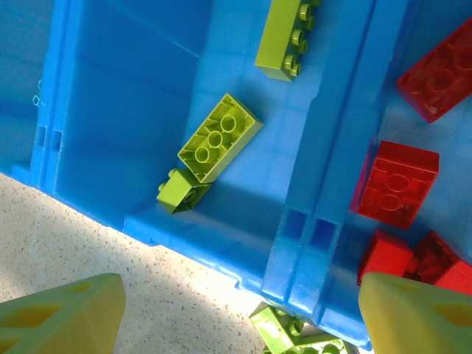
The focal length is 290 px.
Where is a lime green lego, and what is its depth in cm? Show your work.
Location: (230, 127)
Endpoints: (201, 126), (235, 155)
Apparent size = sqrt((235 - 201)^2 + (155 - 126)^2) = 45 px
Physical size ≈ 3.5 cm
Depth = focal length * physical size / apparent size = 290 * 3.5 / 45 = 22.6 cm
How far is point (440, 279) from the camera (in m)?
0.128
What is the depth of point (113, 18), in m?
0.169
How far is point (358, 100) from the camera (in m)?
0.097
